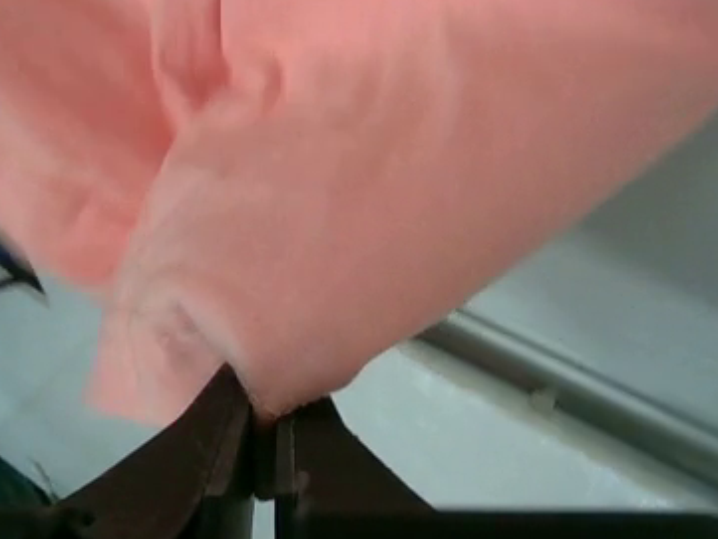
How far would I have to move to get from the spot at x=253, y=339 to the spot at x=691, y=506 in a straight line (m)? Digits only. 0.169
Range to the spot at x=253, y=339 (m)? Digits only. 0.127
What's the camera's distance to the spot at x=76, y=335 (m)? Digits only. 0.456
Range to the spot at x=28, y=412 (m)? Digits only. 0.659
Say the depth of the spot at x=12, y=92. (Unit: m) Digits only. 0.216
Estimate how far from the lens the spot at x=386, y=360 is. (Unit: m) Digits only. 0.279
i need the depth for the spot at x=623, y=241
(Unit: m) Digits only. 0.194
